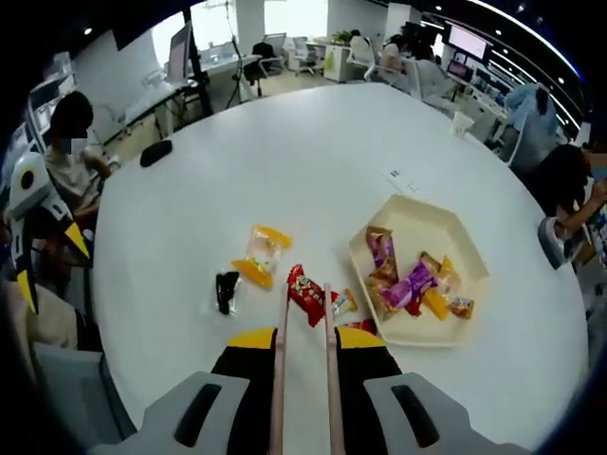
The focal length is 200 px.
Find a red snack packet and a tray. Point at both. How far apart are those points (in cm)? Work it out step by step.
Red snack packet: pixel (306, 293), depth ≈ 14.4 cm
Tray: pixel (422, 227), depth ≈ 26.6 cm
Difference across the image ≈ 18.1 cm
Depth difference = 26.6 - 14.4 = 12.2 cm
Straight-line distance = √(difference across the image² + depth difference²) = √(18.1² + 12.2²) = 21.8 cm
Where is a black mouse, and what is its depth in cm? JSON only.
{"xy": [161, 149], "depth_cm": 36.6}
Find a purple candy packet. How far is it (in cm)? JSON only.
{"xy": [420, 280], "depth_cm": 19.1}
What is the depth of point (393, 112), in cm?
50.4
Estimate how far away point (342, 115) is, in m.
0.460
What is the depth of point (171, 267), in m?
0.231
